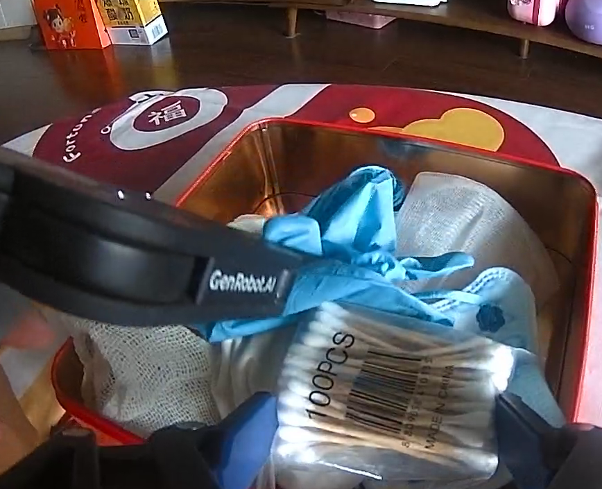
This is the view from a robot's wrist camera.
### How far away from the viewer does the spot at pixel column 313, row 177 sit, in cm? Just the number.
29.0

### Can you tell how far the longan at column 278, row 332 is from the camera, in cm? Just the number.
not visible

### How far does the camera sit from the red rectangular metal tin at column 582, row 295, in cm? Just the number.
17.7

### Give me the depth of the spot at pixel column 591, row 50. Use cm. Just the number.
118.5

